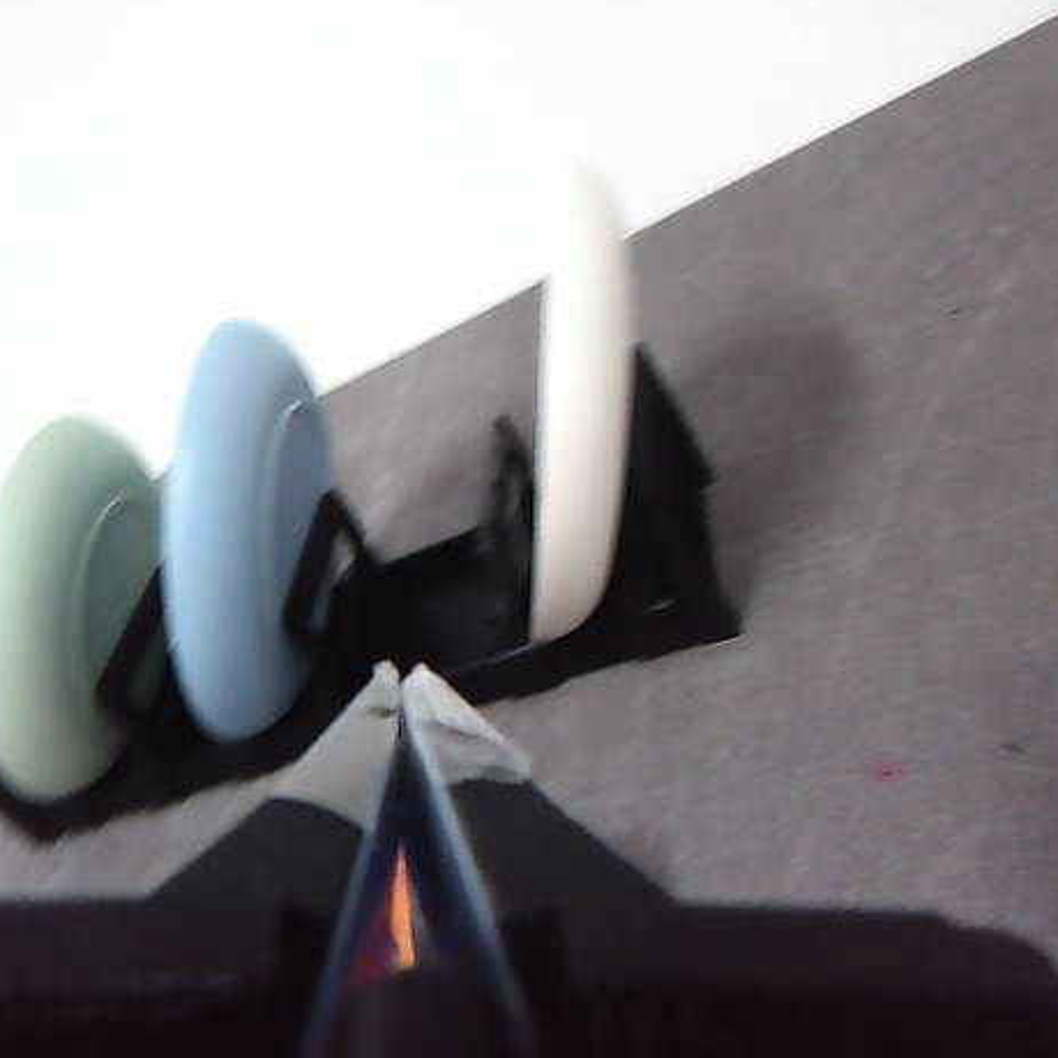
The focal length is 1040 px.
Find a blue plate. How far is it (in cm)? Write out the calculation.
Location: (250, 480)
Endpoints: (212, 735), (270, 334)
Apparent span = √((270 - 212)² + (735 - 334)²) = 405 px
True span ≈ 17.6 cm
Depth = focal length · true span / apparent span = 1040 · 17.6 / 405 = 45.2 cm
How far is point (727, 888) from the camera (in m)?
0.332
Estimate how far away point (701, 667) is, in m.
0.408
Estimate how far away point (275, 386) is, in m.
0.446
